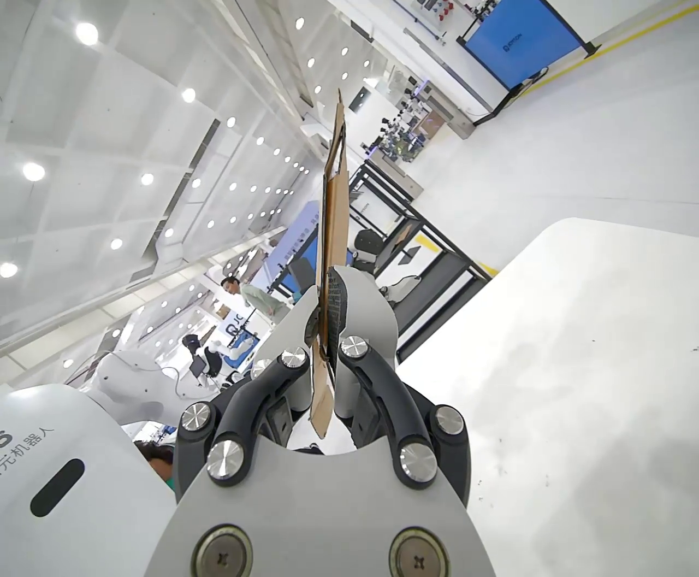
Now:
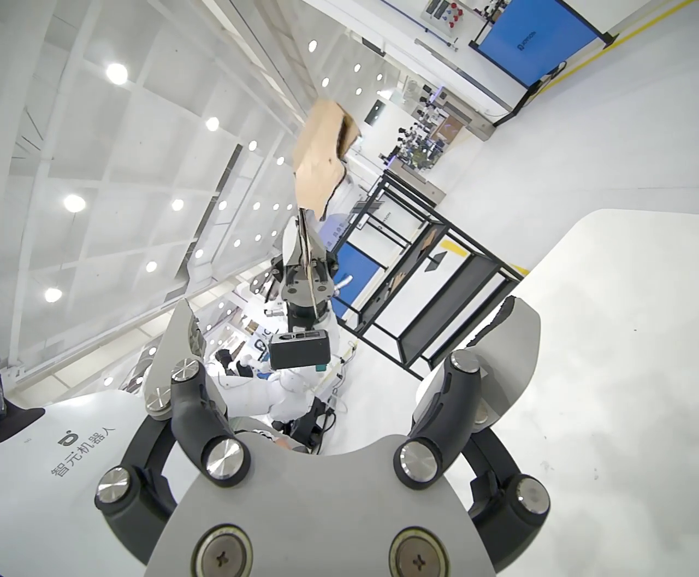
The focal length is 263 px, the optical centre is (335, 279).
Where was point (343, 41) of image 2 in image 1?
[331, 21]
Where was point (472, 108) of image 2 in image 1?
[454, 105]
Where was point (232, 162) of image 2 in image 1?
[208, 138]
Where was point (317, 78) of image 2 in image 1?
[303, 58]
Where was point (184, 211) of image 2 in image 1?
[154, 186]
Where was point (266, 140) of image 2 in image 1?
[246, 118]
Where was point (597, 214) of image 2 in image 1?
[566, 223]
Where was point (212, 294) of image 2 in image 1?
[181, 276]
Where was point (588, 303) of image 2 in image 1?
[550, 310]
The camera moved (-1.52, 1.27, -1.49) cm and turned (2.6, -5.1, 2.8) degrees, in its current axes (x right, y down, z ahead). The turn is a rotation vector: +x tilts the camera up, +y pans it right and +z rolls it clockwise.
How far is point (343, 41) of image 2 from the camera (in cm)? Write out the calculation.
Same point in image 1: (331, 21)
Lens distortion: too large to triangulate
Depth ~ 497.2 cm
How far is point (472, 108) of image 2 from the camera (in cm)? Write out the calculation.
Same point in image 1: (454, 105)
Lens distortion: too large to triangulate
Depth ~ 420.0 cm
